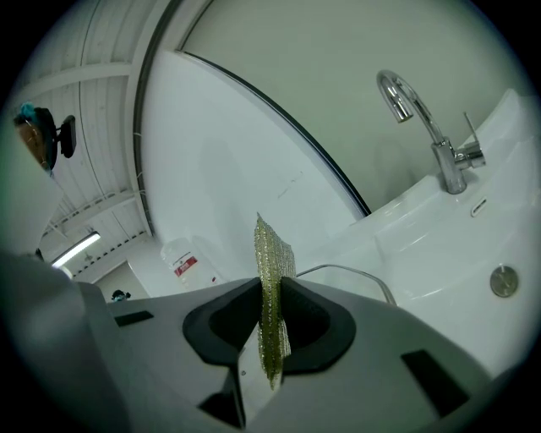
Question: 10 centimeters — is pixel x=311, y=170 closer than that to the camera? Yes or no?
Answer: no

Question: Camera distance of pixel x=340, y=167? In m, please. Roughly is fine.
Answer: roughly 0.40 meters

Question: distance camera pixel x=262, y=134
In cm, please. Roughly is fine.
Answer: roughly 33 centimeters

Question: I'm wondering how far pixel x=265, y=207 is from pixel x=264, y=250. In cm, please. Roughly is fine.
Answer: roughly 34 centimeters

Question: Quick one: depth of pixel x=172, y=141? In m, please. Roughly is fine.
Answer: roughly 0.60 meters

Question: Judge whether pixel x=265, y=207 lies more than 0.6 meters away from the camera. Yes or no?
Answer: no

